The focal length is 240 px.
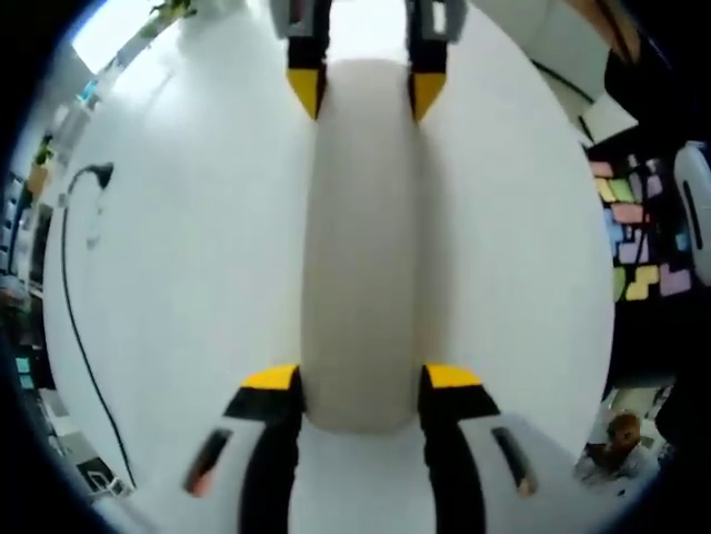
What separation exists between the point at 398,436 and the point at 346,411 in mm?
52

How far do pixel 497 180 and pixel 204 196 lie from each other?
205mm

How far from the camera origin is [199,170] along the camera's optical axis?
13.7cm

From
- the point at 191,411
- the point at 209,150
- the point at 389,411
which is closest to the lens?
the point at 389,411

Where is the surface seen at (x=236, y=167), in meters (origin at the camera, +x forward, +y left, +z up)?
(0.136, 0.089, 0.068)

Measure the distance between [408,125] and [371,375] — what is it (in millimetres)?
121

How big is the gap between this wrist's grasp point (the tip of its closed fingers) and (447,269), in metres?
0.069

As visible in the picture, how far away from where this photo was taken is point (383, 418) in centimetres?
8.8

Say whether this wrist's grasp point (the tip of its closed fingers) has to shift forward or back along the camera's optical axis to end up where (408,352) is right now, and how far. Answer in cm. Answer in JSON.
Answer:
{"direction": "back", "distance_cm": 3.3}

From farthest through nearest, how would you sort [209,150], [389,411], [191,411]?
[209,150] > [191,411] > [389,411]

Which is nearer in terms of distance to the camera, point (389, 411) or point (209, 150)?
point (389, 411)

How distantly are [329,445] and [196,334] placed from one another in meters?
0.110

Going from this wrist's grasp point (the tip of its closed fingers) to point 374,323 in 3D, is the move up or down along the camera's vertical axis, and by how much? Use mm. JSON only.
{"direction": "up", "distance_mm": 27}

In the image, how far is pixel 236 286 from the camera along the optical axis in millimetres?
124

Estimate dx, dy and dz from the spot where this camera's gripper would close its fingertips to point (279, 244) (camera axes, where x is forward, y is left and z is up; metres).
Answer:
(0.003, 0.045, 0.062)

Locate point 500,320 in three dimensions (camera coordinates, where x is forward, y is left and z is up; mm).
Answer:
(120, -83, -34)

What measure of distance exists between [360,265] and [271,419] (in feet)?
0.221

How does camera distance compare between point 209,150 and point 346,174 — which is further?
point 209,150

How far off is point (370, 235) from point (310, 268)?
0.029 meters

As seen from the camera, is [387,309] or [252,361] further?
[252,361]

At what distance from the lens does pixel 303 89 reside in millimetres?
109

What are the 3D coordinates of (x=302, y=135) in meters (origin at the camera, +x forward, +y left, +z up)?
(0.139, 0.041, 0.089)

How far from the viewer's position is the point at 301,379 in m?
0.095

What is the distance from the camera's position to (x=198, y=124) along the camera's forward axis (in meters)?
0.146

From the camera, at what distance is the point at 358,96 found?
4.07 inches

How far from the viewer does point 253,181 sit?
134mm

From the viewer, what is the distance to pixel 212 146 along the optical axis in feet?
0.461
